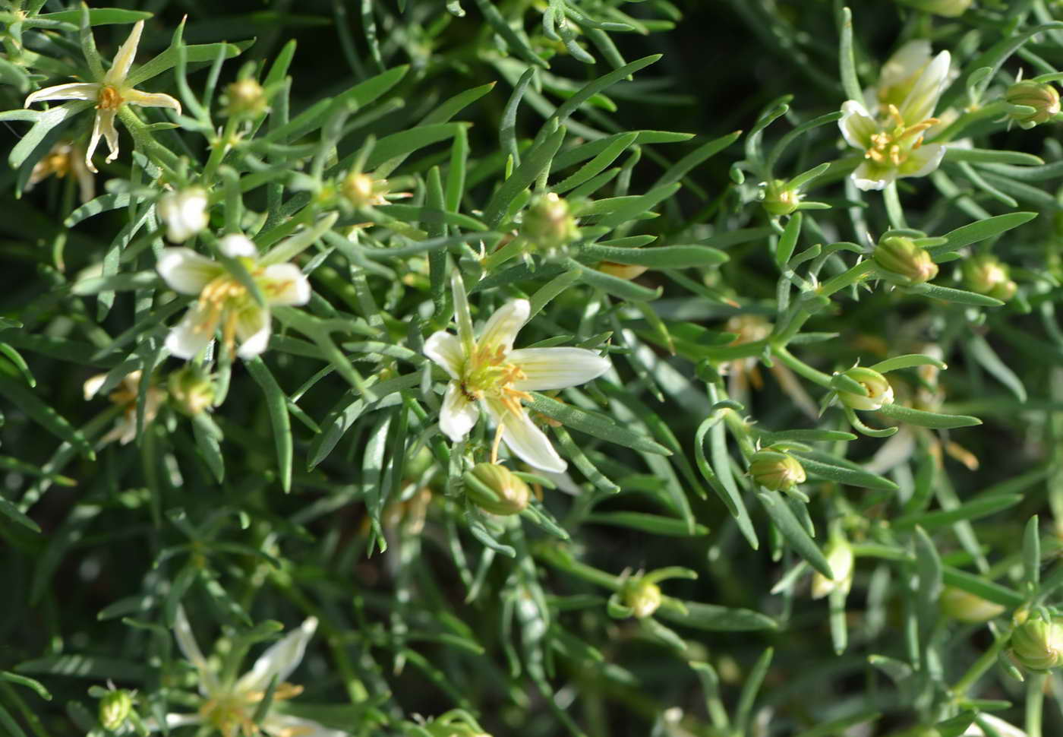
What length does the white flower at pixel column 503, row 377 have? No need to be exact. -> roughly 3 cm
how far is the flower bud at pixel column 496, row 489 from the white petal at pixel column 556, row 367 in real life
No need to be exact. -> roughly 2 cm
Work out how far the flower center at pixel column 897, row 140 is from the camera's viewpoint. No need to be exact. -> roughly 27 cm
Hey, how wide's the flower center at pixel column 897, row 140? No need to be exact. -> roughly 1 cm
